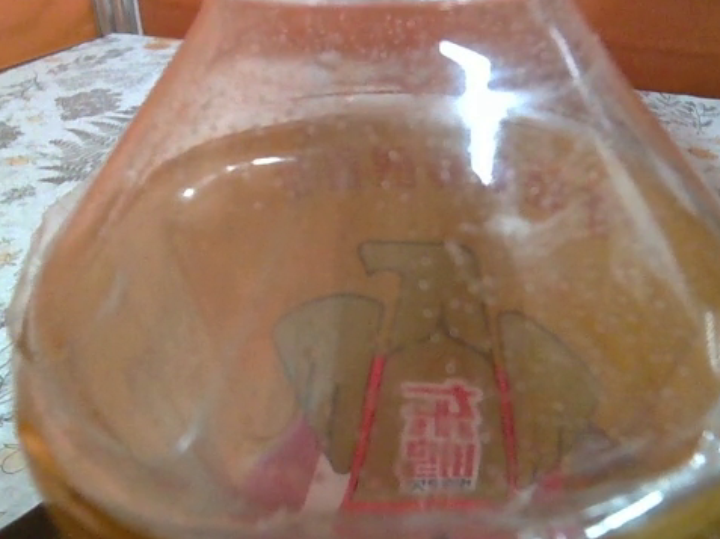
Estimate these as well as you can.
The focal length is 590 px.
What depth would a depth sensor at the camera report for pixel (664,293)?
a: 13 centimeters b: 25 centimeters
b
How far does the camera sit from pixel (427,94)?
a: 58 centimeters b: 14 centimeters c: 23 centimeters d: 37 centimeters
d
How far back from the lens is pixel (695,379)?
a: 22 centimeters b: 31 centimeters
a
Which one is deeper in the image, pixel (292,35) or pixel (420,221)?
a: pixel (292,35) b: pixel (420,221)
a
